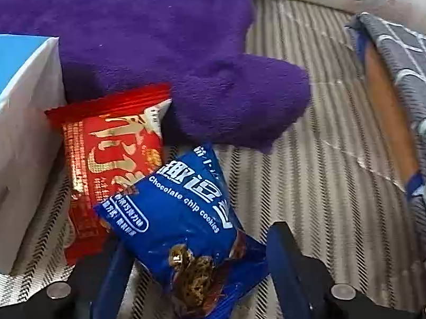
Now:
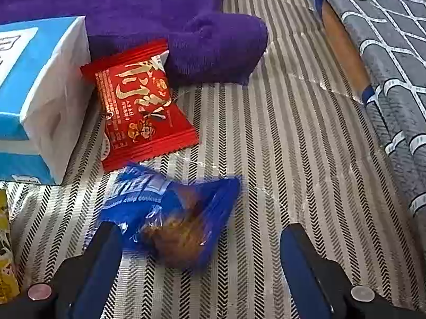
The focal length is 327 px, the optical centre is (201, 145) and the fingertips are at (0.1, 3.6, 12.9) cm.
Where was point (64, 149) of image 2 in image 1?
[13, 229]
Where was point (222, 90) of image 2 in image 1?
[236, 157]
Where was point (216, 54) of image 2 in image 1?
[235, 116]
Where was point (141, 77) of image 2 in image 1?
[126, 141]
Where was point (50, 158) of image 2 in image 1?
out of view
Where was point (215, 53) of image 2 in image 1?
[234, 115]
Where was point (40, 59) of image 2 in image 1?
out of view
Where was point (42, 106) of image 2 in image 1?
out of view
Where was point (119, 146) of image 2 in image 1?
[87, 235]
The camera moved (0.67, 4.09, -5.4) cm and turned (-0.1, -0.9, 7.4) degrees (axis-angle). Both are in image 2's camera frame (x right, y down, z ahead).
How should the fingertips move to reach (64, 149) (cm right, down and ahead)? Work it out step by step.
In image 1: (13, 229)
Lens distortion: too large to triangulate
Depth ≈ 16.9 cm
Right of the camera ≈ -7.6 cm
Down from the camera ≈ 0.2 cm
From the fingertips = (right, down, depth) - fingertips = (-7.6, 0.2, 16.9) - (0.1, 3.6, 12.9) = (-7.7, -3.4, 4.0) cm
Is that point where the fingertips would close? no
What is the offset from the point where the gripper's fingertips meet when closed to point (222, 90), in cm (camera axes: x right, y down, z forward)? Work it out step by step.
In image 1: (236, 157)
Lens distortion: small
With the camera's turn undone = (236, 157) rotated by (0.1, 0.9, -7.4) degrees = (242, 152)
Parallax in y = 152 - 90 = 62 px
Pixels from centre = 152 - 145 = 7 px
Depth = (focal length · move down - pixels from centre · move ahead) / parallax = (327 · 4.09 - 7 · (-5.4)) / 62 = (1337.43 - (-37.8)) / 62 = 1375.23 / 62 = 22.2 cm
Right of the camera = (x - centre x) · depth / focal length = (222 - 201) · 22.2 / 327 = 1.4 cm
Down from the camera = (y - centre y) · depth / focal length = (90 - 145) · 22.2 / 327 = -3.7 cm
From the fingertips = (right, down, depth) - fingertips = (1.4, -3.7, 22.2) - (0.1, 3.6, 12.9) = (1.3, -7.3, 9.3) cm
Is that point where the fingertips would close? no
